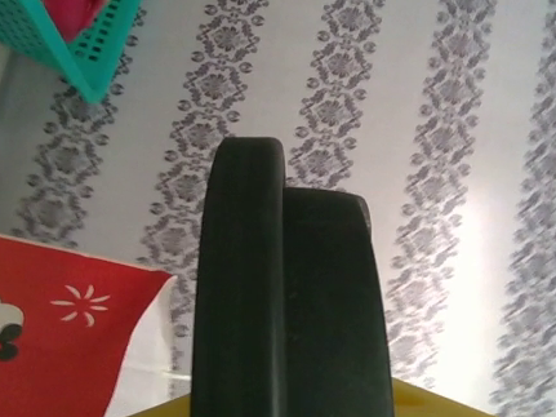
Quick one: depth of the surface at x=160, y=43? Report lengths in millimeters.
581 millimeters.
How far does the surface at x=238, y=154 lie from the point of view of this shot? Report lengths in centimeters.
7.3 centimeters.
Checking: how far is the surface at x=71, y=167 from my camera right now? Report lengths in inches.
21.8 inches.
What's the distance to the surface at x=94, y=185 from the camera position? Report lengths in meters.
0.552 meters.
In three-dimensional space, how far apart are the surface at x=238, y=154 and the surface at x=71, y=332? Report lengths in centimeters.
16.1 centimeters.
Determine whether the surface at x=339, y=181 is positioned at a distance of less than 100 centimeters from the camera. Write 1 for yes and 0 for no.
1
